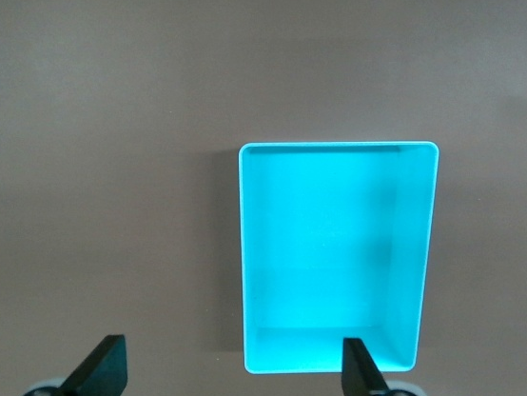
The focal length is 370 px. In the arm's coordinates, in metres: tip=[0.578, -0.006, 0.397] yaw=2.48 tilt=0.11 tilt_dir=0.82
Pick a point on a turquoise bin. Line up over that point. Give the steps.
Turquoise bin: pixel (337, 214)
Spot straight below the gripper: (254, 192)
Gap right in the image ~ 0.124 m
Gap up in the image ~ -0.036 m
Image right, in the arm's axes = (cos(yaw), sin(yaw)) = (cos(2.48), sin(2.48)) = (-0.789, 0.614)
Image up, in the arm's axes = (-sin(yaw), cos(yaw)) = (-0.614, -0.789)
Move = gap right * image right + gap up * image up = 0.124 * (-0.789, 0.614) + (-0.036) * (-0.614, -0.789) = (-0.076, 0.105) m
New position = tip + move = (0.578, -0.006) + (-0.076, 0.105) = (0.502, 0.099) m
Distance to move = sqrt((-0.076)**2 + 0.105**2) = 0.130 m
Lined up already (within 0.02 m)? 0.130 >= 0.02, so no
